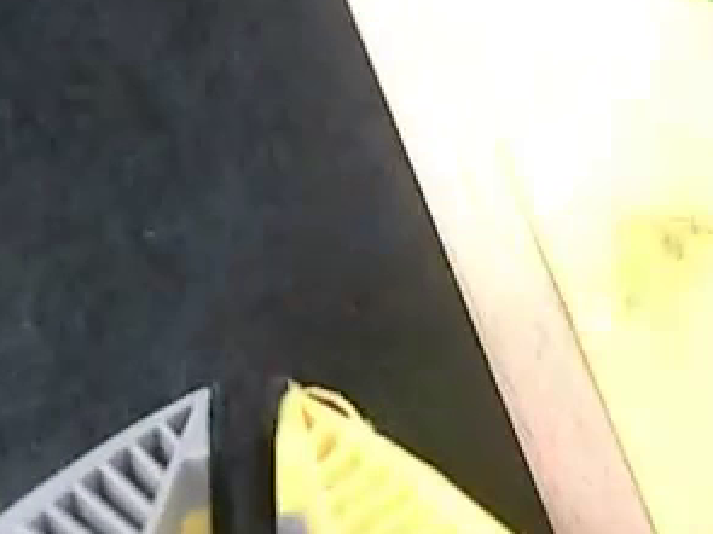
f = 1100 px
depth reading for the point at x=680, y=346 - 13.8 centimeters
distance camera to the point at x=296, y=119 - 14.8 centimeters
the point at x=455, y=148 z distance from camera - 14.3 centimeters
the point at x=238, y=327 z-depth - 14.4 centimeters
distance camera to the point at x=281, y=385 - 14.3 centimeters
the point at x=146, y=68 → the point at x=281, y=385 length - 4.8 centimeters
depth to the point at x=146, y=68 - 15.1 centimeters
